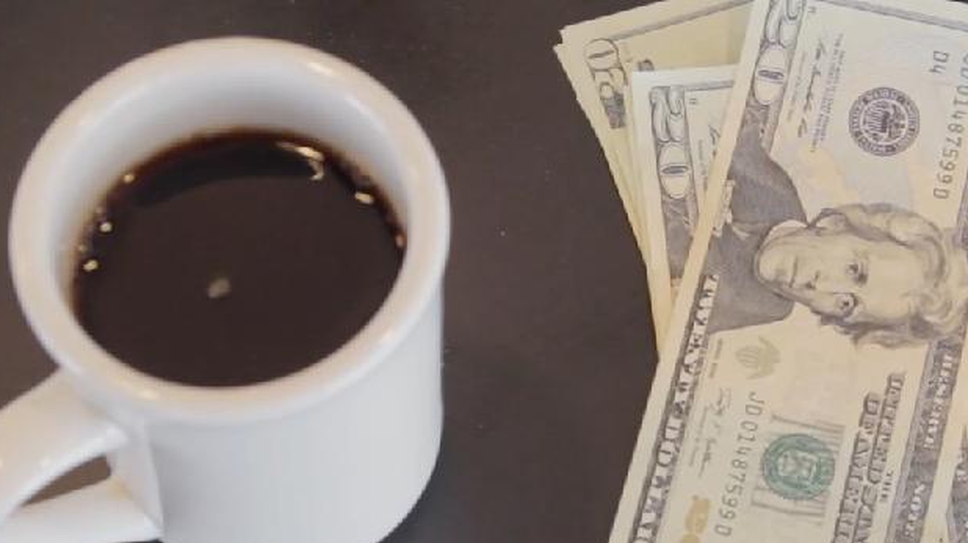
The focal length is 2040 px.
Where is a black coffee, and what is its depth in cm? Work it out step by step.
Location: (234, 258)
Edges: (74, 296), (397, 227)
Size in pixels = √((397 - 74)² + (296 - 227)²) = 330 px
Physical size ≈ 6.7 cm
Distance = focal length · physical size / size in pixels = 2040 · 6.7 / 330 = 41.4 cm
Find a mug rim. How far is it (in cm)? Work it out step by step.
Location: (248, 396)
Edges: (13, 277), (448, 202)
Size in pixels = √((448 - 13)² + (277 - 202)²) = 441 px
Physical size ≈ 8.3 cm
Distance = focal length · physical size / size in pixels = 2040 · 8.3 / 441 = 38.4 cm
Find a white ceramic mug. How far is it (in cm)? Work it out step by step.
Location: (188, 437)
Edges: (151, 535), (310, 52)
Size in pixels = √((310 - 151)² + (535 - 52)²) = 508 px
Physical size ≈ 9.9 cm
Distance = focal length · physical size / size in pixels = 2040 · 9.9 / 508 = 39.8 cm
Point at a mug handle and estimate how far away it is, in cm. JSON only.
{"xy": [32, 468], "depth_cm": 37.7}
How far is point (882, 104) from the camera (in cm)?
53.1
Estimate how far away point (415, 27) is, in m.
0.538
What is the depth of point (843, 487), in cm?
49.0
